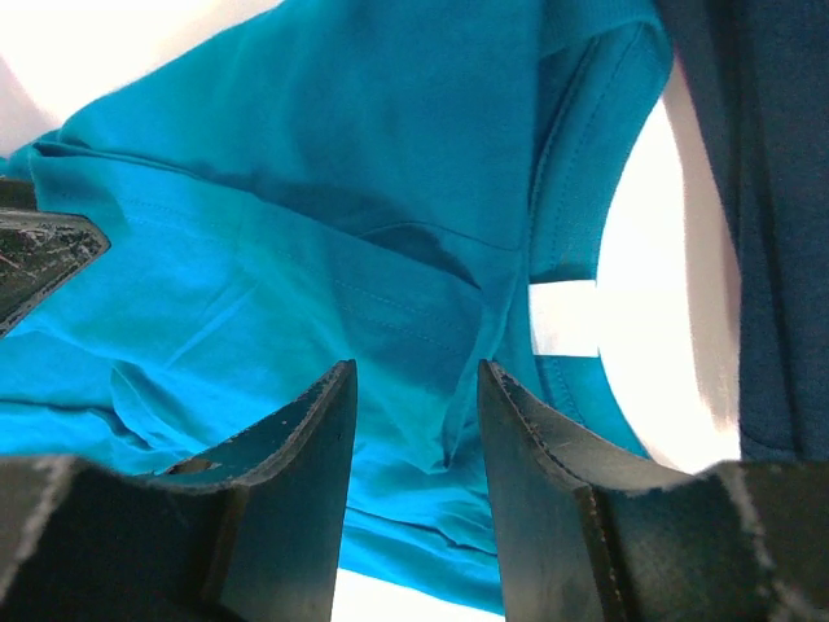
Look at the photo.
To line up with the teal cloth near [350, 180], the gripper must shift left.
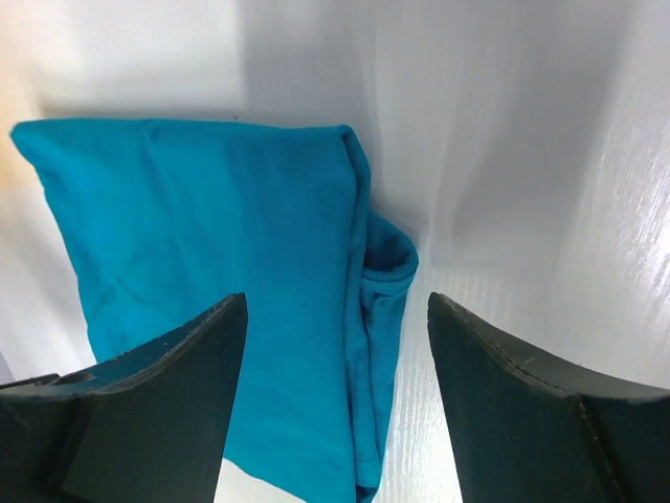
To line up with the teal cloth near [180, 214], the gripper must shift left.
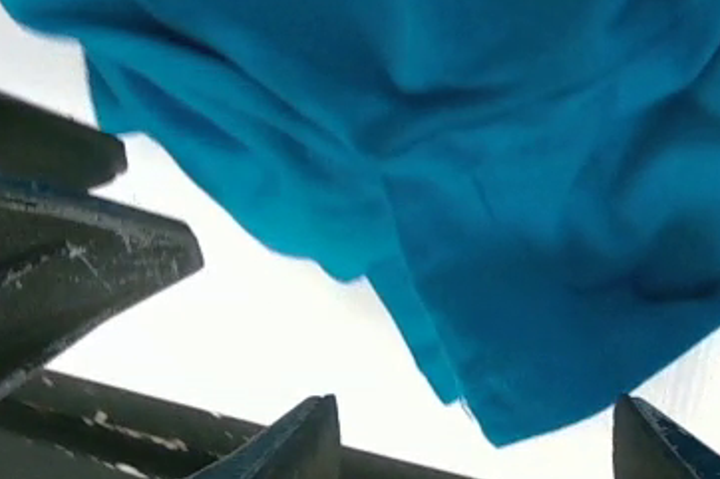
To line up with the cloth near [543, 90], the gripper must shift right.
